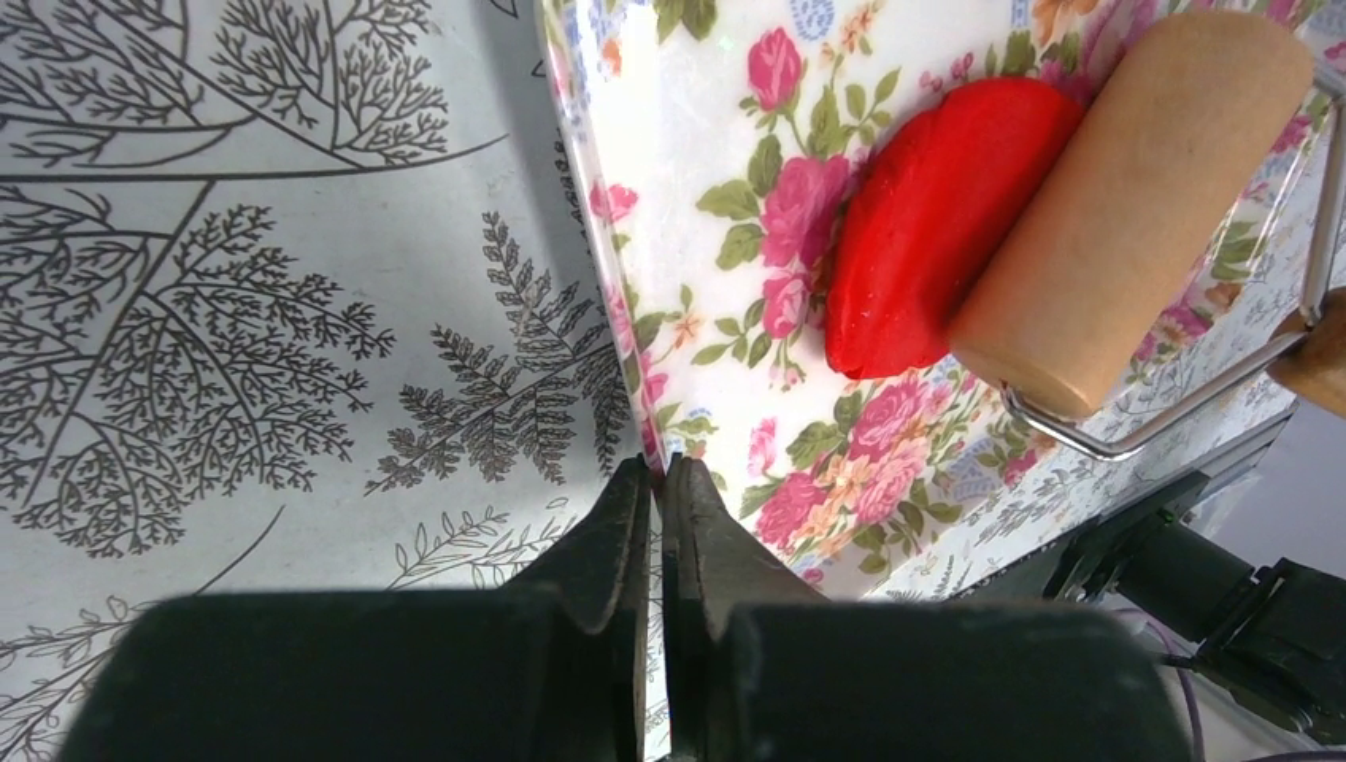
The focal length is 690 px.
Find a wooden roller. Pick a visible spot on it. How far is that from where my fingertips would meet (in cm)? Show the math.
Where the fingertips would meet: at (666, 474), depth ≈ 14.9 cm
Wooden roller: at (1208, 86), depth ≈ 15.2 cm
Ahead = object depth − fingertip depth = 15.2 − 14.9 = 0.3 cm
Right of the fingertips ≈ 12.2 cm
Down from the fingertips ≈ -8.7 cm
Straight-line distance = √(ahead² + right² + down²) = √(0.3² + 12.2² + (-8.7)²) = 15.0 cm
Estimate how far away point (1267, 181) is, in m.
0.29
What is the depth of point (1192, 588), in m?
0.42
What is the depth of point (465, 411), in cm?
12.5
